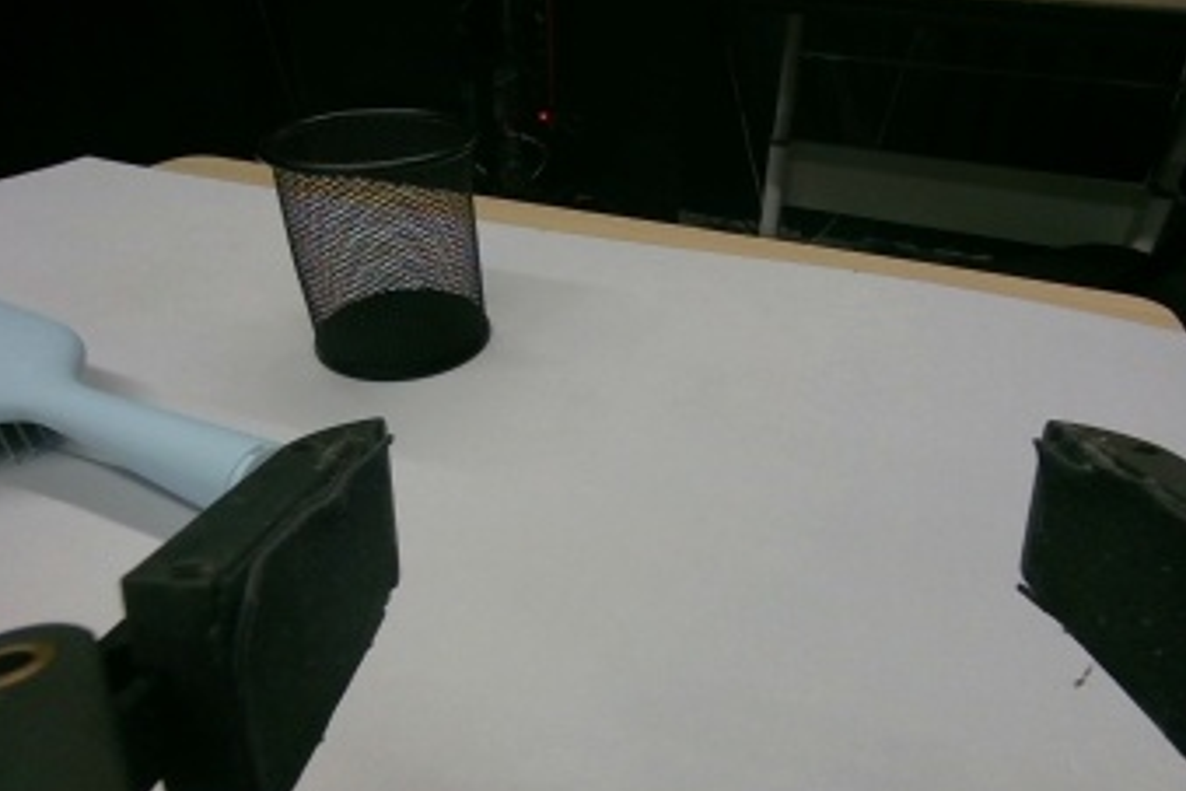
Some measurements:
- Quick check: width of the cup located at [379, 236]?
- About 7.8 cm.
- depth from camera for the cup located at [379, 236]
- About 30.5 cm.
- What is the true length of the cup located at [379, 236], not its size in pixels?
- About 12.8 cm.
